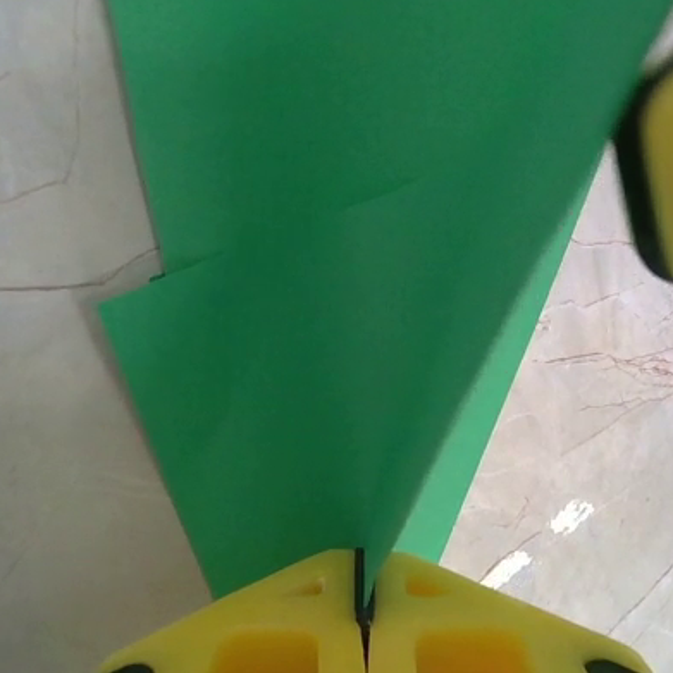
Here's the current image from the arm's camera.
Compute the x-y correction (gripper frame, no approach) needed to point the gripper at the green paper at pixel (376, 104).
1 millimeter to the right, 61 millimeters up

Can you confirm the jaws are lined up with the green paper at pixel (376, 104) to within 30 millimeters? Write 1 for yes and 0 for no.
0

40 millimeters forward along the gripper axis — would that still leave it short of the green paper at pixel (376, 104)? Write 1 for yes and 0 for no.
0

